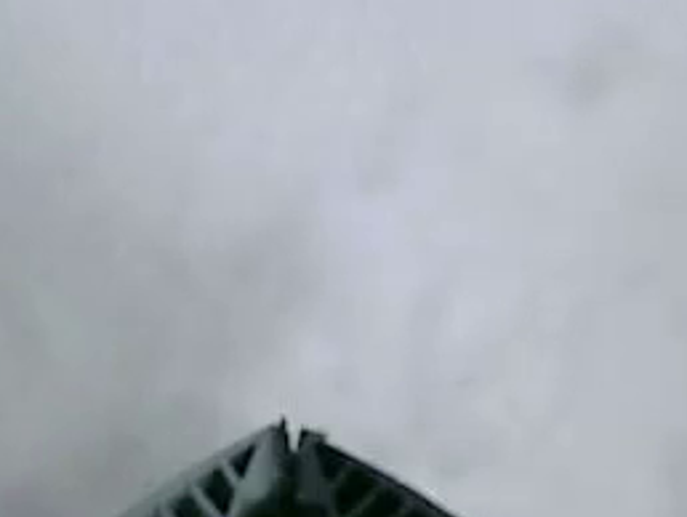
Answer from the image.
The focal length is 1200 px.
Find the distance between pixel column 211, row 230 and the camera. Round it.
6 in
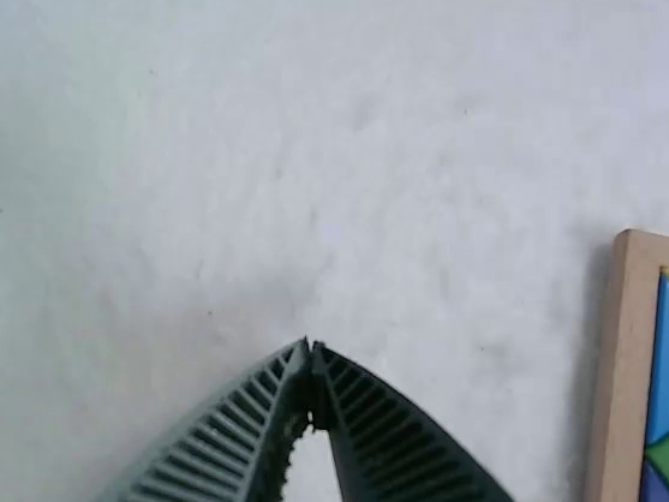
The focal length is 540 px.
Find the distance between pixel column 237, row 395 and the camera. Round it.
4 in
